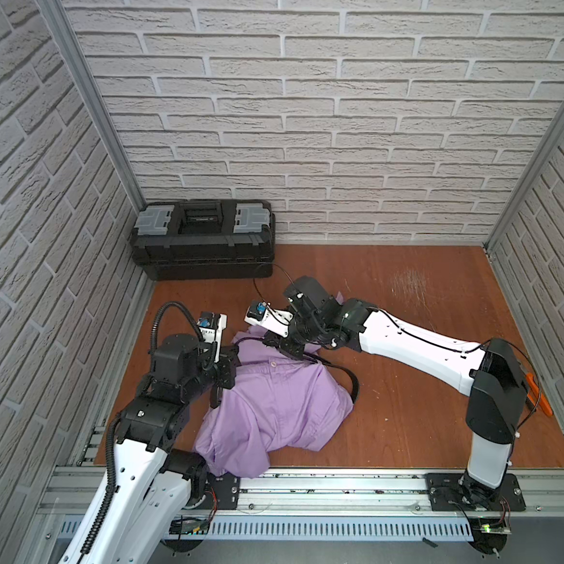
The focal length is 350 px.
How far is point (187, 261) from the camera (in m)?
1.026
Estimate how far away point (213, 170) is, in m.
1.060
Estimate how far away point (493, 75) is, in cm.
84.6
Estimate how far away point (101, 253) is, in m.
0.938
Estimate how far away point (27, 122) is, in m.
0.680
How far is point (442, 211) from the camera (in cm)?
117.7
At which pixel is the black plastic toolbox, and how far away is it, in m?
(171, 240), 0.995 m
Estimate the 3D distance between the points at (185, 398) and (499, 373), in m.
0.493
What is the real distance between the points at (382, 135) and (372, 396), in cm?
70.5
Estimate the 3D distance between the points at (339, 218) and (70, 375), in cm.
87.8
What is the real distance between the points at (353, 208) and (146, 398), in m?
0.848
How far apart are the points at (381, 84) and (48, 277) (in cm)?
88.4
